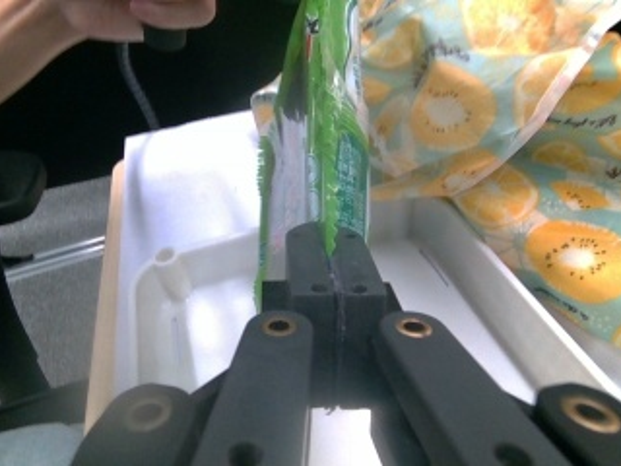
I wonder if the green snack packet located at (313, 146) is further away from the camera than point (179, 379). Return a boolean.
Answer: False
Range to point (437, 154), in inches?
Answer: 9 inches
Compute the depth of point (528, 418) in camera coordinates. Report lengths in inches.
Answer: 2 inches
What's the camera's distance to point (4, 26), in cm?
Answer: 27 centimeters
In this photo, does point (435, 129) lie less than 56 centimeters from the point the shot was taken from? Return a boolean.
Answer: True
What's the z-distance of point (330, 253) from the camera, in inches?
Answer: 4 inches
